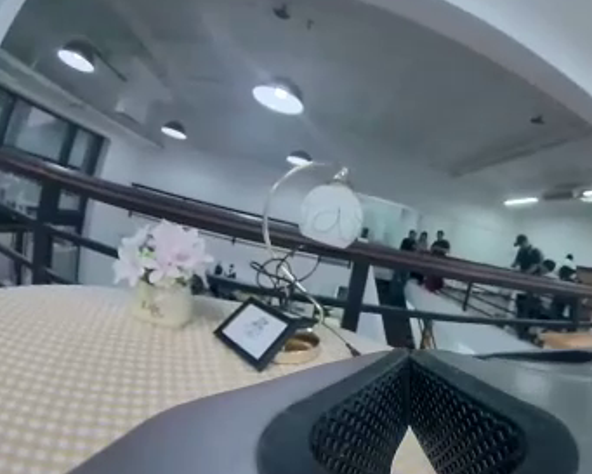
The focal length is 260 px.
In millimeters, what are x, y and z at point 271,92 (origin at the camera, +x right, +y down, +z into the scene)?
(-292, -1311, 2353)

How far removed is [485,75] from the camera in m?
1.998

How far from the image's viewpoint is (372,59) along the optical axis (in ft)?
8.340

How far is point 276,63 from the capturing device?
3.137 meters

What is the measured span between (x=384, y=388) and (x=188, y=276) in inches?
19.28

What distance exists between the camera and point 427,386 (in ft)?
0.259

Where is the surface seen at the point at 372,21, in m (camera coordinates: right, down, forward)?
(0.560, -2.079, 2.032)

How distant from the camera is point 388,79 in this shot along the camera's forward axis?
2.741 metres

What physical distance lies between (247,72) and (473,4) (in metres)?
3.296

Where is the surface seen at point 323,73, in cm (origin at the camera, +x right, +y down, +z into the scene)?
(22.7, -206.8, 307.0)

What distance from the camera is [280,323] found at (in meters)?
0.501

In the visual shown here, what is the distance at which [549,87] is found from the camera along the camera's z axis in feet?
2.850

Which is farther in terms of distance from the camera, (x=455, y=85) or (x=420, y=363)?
(x=455, y=85)

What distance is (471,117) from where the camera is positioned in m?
2.742

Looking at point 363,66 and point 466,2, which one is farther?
point 363,66

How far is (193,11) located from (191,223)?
3.039 meters

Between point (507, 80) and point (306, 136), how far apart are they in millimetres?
3440

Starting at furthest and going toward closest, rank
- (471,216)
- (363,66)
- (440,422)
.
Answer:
(471,216) > (363,66) > (440,422)

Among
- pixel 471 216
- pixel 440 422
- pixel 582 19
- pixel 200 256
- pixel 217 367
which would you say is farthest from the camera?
pixel 471 216

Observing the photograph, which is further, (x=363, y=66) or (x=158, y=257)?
(x=363, y=66)

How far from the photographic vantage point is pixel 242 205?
5.227 m

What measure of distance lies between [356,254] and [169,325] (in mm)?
590

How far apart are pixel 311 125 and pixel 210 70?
1.811 meters
